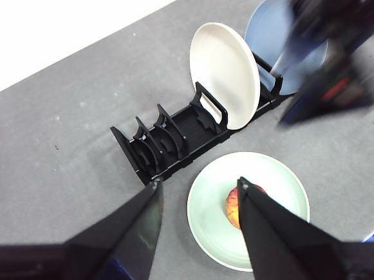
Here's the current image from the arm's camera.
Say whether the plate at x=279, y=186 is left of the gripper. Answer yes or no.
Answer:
no
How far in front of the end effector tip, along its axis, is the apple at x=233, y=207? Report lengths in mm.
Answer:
269
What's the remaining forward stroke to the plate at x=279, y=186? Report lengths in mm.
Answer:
336
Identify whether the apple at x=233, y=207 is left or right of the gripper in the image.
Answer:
right
